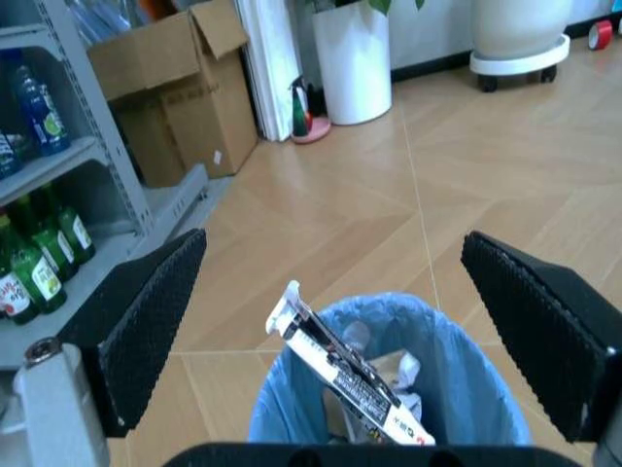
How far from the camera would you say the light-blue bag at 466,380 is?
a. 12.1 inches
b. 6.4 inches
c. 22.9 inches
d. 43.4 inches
a. 12.1 inches

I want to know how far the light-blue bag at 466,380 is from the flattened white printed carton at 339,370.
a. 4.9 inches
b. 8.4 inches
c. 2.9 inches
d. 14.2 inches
a. 4.9 inches

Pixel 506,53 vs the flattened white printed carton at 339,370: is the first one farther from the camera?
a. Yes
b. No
a. Yes

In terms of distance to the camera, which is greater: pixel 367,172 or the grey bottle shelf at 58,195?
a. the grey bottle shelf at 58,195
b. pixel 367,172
b. pixel 367,172

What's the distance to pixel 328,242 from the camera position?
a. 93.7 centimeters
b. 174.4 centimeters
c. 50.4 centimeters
a. 93.7 centimeters

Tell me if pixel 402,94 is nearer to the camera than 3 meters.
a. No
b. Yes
b. Yes

